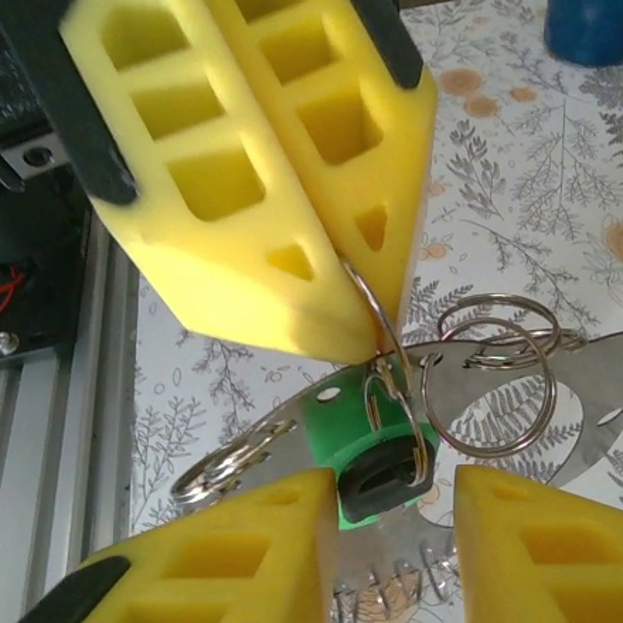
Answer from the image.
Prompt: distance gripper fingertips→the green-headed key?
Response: 0.3 inches

